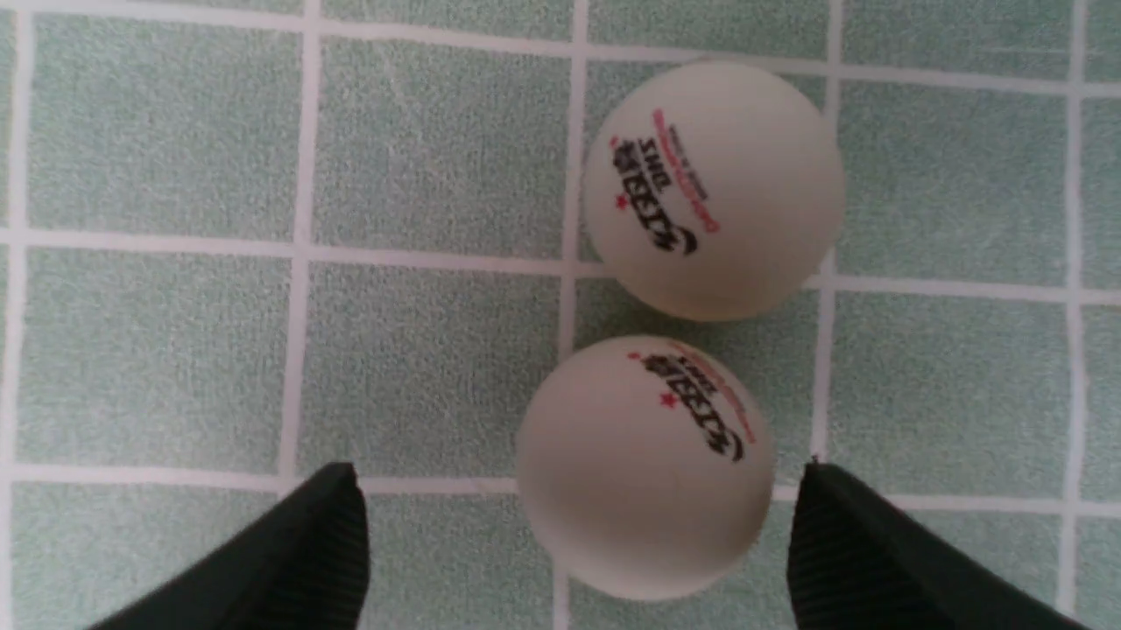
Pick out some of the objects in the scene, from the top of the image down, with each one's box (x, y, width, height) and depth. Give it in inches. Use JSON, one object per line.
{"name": "white ping pong ball", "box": [582, 60, 262, 261], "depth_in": 4.3}
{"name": "white ping pong ball", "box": [516, 336, 259, 264], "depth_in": 4.3}

